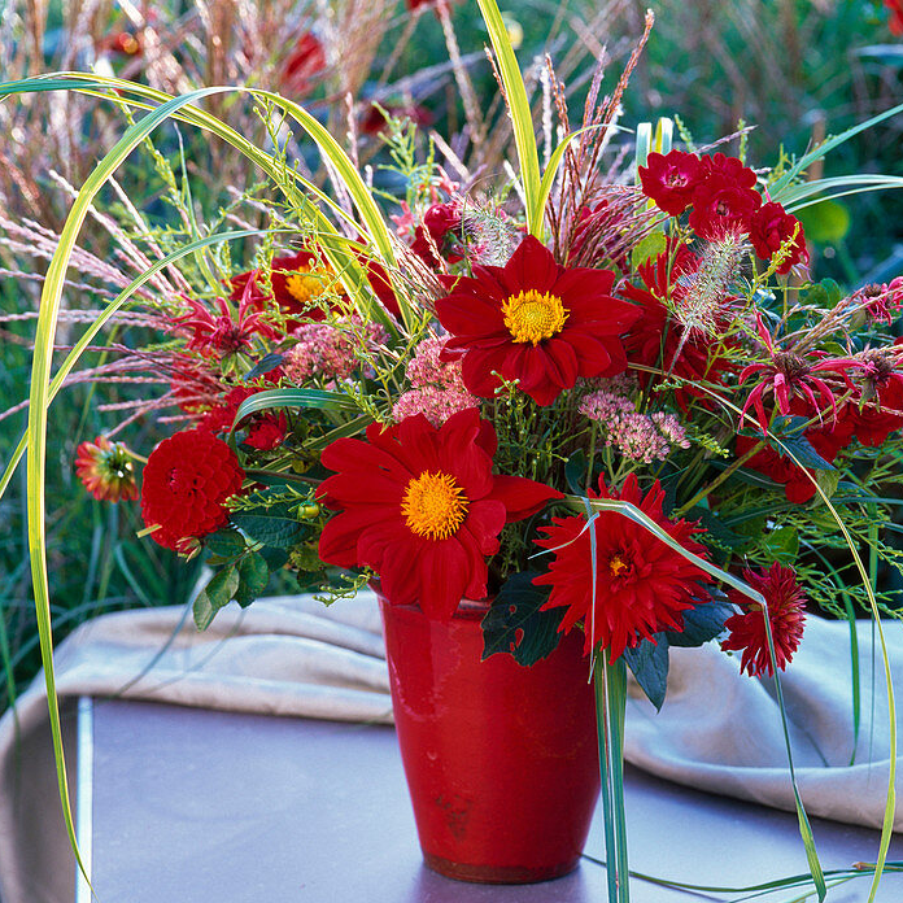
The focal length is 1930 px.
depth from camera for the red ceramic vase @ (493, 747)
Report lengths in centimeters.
120.9 cm
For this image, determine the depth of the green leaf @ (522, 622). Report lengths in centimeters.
110.5 cm
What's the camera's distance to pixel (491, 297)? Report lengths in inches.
41.7 in
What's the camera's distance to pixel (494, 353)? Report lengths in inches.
41.4 in
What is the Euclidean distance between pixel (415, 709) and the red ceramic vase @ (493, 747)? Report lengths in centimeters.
5.8 cm
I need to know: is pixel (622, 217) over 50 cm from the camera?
yes
